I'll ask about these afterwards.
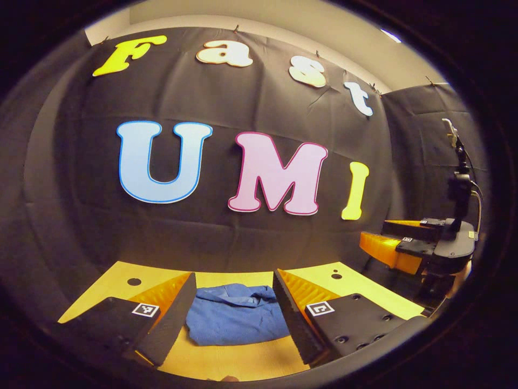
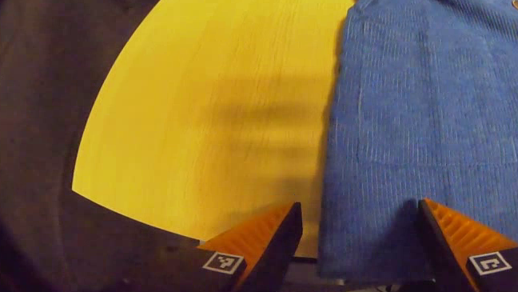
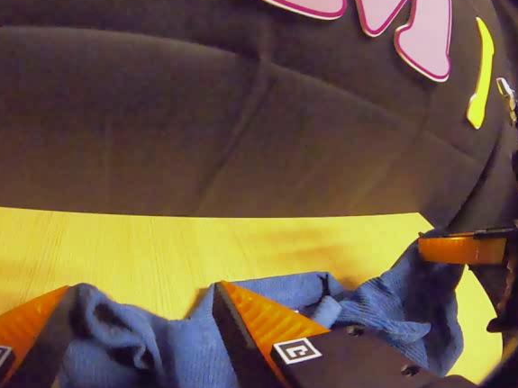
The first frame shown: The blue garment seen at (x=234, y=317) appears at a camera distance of 14.2in.
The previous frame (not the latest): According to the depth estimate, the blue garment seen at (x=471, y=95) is 5.2in from the camera.
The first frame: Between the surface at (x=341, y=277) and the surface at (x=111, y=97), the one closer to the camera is the surface at (x=111, y=97).
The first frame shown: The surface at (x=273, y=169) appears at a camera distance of 22.7in.
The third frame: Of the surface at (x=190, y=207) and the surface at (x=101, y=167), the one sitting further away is the surface at (x=190, y=207).
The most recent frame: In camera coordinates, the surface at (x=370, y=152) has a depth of 16.3in.
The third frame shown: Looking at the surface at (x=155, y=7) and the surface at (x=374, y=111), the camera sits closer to the surface at (x=155, y=7).
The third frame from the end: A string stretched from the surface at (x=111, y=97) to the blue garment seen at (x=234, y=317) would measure 36.9in.
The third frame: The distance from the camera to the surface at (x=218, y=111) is 11.2in.
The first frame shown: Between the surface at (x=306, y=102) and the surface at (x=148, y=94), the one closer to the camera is the surface at (x=148, y=94).
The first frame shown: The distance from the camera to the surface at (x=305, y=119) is 22.7in.
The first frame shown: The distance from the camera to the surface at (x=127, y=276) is 17.6in.
